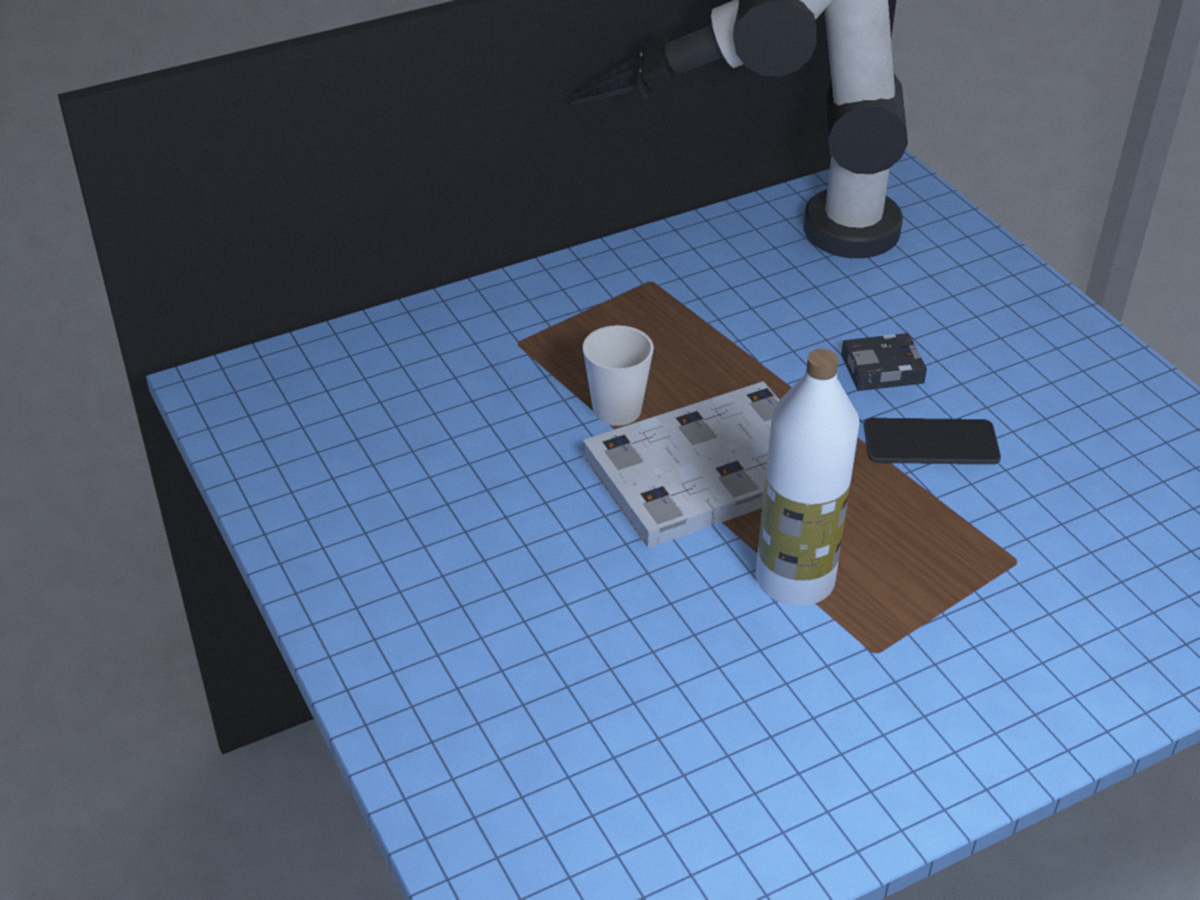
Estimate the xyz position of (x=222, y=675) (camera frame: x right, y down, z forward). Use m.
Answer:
(-0.594, 0.355, 2.570)

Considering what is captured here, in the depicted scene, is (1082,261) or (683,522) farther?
(1082,261)

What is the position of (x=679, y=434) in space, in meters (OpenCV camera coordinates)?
(0.094, -0.018, 1.937)

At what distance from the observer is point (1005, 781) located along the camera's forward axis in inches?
63.17

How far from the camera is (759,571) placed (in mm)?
1783

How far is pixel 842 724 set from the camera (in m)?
1.66

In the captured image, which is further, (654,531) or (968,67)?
(968,67)

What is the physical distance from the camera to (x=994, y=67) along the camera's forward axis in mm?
4362

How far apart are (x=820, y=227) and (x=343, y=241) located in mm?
648

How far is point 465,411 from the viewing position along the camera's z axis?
200.6 centimetres

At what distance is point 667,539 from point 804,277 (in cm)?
54.0

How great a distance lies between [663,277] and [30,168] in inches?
92.09

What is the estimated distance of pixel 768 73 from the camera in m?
2.06

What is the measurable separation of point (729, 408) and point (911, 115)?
2435 millimetres

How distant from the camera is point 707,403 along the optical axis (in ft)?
6.49

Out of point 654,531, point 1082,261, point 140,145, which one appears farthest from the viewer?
point 1082,261

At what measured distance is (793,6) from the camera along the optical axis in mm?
1996

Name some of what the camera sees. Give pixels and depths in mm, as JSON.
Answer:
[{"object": "box", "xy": [883, 362], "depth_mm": 2040}, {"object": "bottle", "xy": [807, 485], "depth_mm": 1652}]
